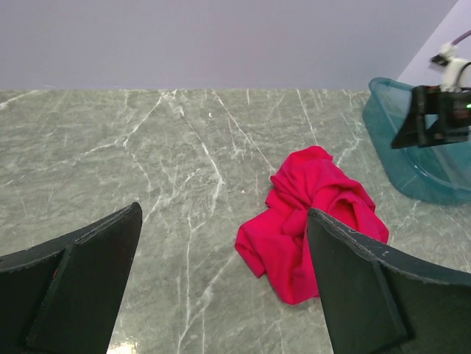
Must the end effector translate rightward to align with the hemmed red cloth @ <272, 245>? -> yes
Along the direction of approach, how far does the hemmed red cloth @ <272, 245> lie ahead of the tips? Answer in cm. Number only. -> 10.7
